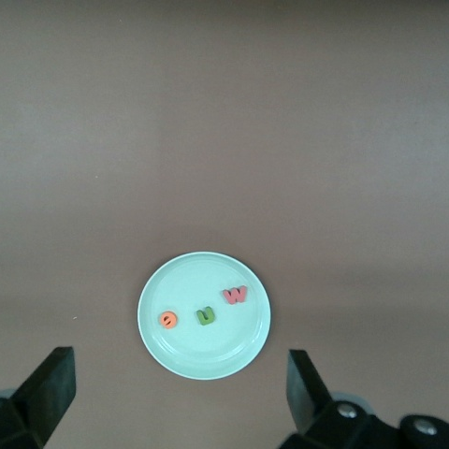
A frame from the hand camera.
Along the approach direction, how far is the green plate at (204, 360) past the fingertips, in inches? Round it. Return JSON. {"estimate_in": 15}
